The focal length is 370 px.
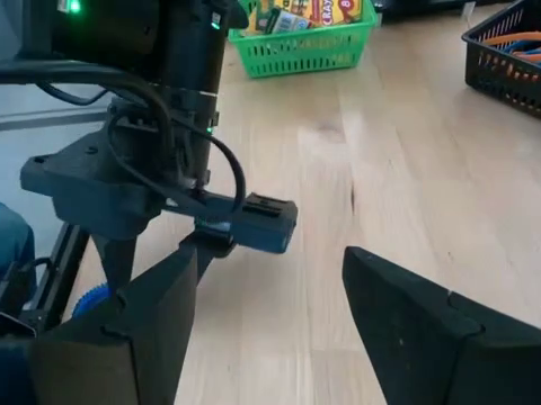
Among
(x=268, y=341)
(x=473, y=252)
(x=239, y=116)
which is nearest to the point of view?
(x=268, y=341)

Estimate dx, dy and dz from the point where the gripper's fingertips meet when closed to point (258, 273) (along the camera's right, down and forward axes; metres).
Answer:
(-0.011, 0.037, 0.171)

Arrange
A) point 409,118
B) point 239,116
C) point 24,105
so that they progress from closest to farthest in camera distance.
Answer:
point 409,118 → point 239,116 → point 24,105

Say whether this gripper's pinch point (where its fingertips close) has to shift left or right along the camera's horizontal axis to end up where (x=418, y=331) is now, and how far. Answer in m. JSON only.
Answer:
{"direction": "right", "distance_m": 0.027}

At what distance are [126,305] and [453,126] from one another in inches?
14.18

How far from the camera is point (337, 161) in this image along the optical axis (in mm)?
341

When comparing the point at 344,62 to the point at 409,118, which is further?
the point at 344,62

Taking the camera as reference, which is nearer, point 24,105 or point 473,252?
point 473,252

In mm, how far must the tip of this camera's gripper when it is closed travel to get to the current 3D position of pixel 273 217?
98

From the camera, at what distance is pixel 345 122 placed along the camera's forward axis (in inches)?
14.62

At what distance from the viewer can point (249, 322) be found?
0.848 feet

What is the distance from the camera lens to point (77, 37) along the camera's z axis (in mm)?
147

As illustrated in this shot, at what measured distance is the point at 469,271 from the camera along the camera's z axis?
0.269 meters

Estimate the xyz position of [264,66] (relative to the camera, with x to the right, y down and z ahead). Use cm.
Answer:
(-0.8, -15.4, 41.6)

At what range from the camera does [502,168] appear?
320 millimetres

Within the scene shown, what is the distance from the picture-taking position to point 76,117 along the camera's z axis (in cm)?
176.2

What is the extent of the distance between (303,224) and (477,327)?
23.8cm

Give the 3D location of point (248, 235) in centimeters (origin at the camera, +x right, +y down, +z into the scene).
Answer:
(-1.3, 1.9, 20.7)

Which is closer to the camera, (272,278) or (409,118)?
(272,278)

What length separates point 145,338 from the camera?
0.204 feet

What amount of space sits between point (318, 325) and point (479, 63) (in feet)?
0.938

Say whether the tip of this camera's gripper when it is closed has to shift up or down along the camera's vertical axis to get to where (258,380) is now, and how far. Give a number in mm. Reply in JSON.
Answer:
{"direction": "down", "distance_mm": 97}

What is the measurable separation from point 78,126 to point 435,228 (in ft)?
5.975

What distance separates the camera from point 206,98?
0.210 metres

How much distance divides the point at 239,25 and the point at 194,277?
0.200m

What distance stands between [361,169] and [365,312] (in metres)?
0.252

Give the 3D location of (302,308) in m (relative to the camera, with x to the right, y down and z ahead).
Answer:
(0.022, 0.075, 0.262)
